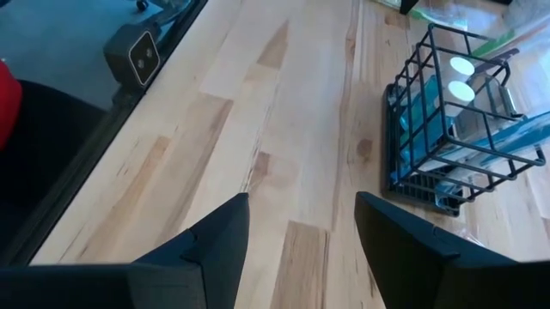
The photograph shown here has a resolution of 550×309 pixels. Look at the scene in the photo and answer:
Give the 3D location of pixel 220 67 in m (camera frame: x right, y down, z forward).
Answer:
(-0.073, -0.108, 0.342)

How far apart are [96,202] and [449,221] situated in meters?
0.33

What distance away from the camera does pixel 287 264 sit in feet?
0.77

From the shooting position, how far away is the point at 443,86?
0.832 ft

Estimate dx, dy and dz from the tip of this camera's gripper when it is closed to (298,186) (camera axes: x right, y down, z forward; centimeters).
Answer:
(0.8, 1.3, 16.4)

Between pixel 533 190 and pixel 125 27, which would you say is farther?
pixel 533 190

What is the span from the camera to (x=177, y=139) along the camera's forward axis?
0.918ft

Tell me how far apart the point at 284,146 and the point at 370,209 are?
0.21 m

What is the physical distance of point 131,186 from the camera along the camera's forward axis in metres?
0.25

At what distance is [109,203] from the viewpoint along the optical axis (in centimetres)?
23.7

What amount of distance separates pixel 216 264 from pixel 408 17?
0.54 metres

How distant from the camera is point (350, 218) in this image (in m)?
0.26

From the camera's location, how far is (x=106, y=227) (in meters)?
0.23

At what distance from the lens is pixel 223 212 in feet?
0.28

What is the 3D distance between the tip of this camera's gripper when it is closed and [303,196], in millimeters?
161

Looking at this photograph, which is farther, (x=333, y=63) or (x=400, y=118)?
(x=333, y=63)

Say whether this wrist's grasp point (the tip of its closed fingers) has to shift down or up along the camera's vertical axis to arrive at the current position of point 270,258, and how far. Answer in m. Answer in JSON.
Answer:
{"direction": "down", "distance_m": 0.069}

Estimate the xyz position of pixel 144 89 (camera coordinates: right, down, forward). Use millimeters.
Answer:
(-146, -70, 299)

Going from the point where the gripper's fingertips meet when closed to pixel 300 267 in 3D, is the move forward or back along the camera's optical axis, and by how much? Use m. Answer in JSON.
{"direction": "forward", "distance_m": 0.125}

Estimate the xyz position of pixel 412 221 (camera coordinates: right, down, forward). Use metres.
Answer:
(0.037, 0.019, 0.078)

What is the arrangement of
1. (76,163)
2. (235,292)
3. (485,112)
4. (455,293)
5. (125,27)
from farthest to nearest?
(125,27)
(76,163)
(485,112)
(235,292)
(455,293)

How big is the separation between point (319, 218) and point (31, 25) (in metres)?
1.98

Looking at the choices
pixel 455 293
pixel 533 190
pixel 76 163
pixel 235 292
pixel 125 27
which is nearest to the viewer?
pixel 455 293

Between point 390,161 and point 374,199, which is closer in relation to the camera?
point 374,199

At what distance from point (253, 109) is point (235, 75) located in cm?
5.6

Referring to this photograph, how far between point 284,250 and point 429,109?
17.7 cm

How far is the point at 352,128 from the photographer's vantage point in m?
0.32
